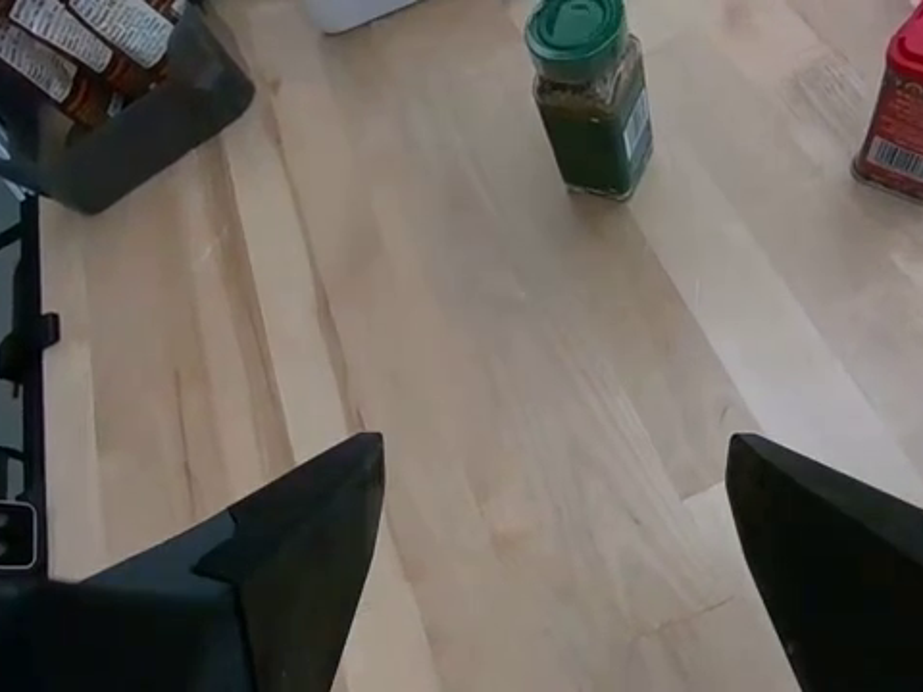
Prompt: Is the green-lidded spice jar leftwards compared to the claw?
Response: No

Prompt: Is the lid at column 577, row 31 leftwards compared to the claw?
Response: No

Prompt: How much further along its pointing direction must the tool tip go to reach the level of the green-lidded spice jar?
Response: 20.7 cm

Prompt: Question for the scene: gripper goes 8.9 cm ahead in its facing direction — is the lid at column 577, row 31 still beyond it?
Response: Yes

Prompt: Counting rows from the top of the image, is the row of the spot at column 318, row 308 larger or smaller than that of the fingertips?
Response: Smaller

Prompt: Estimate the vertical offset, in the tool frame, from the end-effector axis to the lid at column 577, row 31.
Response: Up 9.0 cm

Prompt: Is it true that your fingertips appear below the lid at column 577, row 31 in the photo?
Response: Yes

